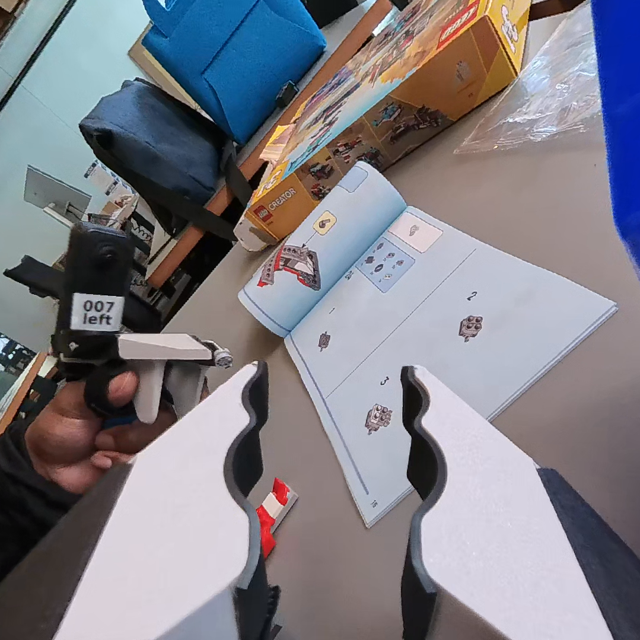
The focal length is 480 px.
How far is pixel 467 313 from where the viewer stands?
0.230 m

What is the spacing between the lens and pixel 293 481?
24.4 cm

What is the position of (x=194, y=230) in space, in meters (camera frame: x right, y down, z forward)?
(-0.272, -0.180, 1.106)

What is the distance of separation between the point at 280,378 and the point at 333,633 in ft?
0.607

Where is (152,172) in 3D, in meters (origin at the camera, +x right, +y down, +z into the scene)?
(-0.343, -0.284, 1.067)

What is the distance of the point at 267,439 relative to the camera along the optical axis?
29.1 centimetres

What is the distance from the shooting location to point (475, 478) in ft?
0.283

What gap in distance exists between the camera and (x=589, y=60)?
0.282m

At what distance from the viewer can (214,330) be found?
0.506 metres

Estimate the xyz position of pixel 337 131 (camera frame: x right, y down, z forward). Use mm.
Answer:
(14, -147, 428)

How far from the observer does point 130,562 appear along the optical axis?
0.225 ft

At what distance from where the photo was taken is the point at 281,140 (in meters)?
0.553

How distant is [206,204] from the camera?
1.113 m
